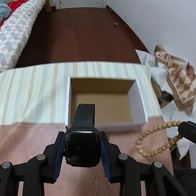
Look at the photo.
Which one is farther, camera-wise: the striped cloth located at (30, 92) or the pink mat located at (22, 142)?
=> The striped cloth.
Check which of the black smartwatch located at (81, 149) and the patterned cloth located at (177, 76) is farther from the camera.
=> The patterned cloth.
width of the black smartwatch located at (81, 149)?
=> 3.3cm.
